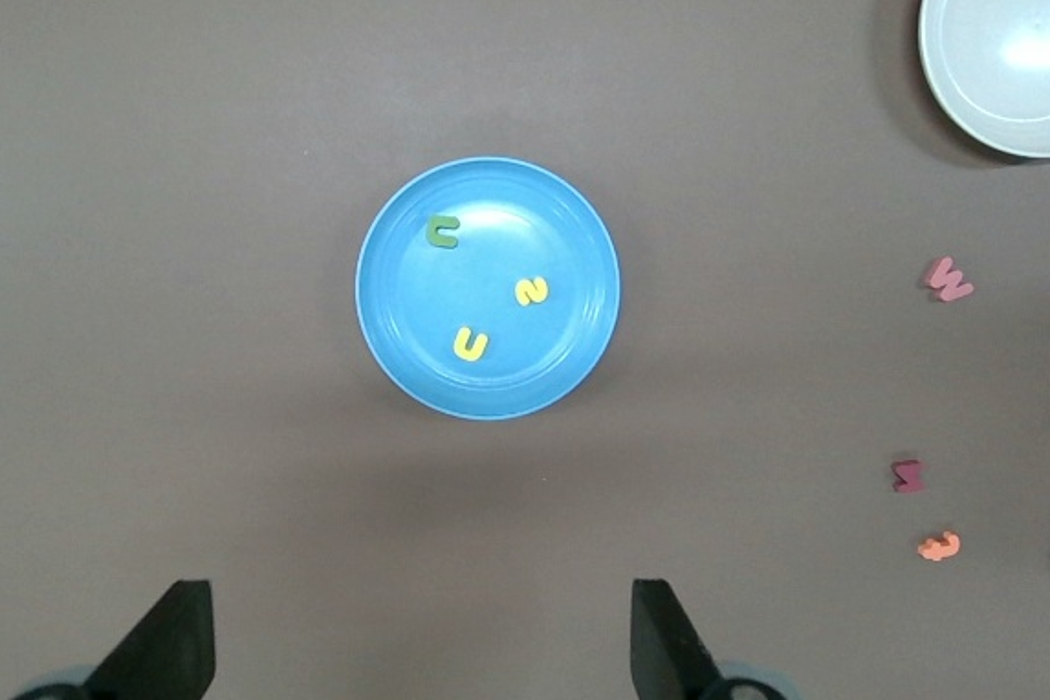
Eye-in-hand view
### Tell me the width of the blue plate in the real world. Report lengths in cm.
19.6 cm

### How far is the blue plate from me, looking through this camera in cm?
54.6 cm

